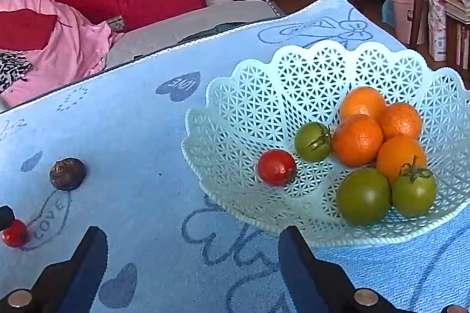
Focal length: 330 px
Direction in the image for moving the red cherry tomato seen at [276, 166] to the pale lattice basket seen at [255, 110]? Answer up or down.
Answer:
up
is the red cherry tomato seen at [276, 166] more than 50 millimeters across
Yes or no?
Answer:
no
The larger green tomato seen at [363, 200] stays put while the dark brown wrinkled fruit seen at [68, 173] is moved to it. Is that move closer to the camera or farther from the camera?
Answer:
closer
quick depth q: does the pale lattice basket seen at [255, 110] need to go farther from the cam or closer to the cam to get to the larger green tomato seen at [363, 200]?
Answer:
closer
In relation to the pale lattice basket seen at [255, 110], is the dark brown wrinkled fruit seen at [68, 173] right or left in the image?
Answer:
left
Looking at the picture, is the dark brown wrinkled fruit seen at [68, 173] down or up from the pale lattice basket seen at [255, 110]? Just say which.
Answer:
down
